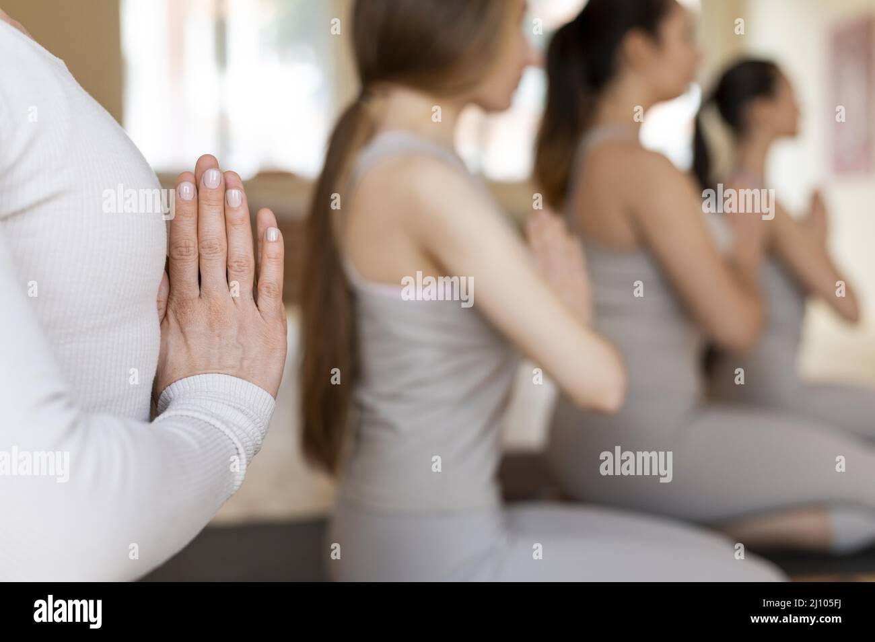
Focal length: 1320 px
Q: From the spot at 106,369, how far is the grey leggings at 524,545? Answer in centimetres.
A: 68.5
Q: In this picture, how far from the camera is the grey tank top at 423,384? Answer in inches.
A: 62.6
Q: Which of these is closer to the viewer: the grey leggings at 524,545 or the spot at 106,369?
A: spot at 106,369
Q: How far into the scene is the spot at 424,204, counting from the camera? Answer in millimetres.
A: 1524
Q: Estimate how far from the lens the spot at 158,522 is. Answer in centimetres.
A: 101.3
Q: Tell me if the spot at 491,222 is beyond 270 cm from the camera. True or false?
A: False
